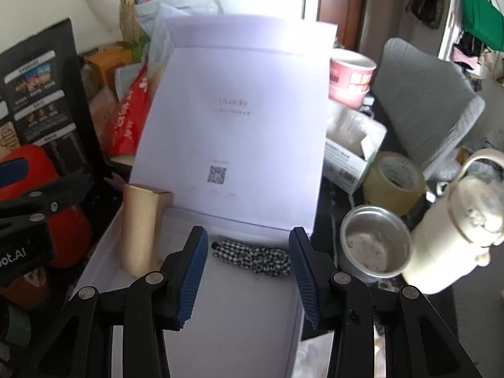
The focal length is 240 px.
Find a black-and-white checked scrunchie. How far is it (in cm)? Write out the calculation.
Location: (265, 260)
Edge pixels: (248, 269), (253, 245)
Apparent size = √((253 - 248)² + (269 - 245)²) = 25 px
True size ≈ 2.8 cm
Depth = focal length × true size / apparent size = 240 × 2.8 / 25 = 26.9 cm
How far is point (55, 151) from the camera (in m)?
0.24
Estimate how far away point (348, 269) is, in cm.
23.8
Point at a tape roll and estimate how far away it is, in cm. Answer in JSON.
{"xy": [393, 185], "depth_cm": 29.8}
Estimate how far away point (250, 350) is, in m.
0.19
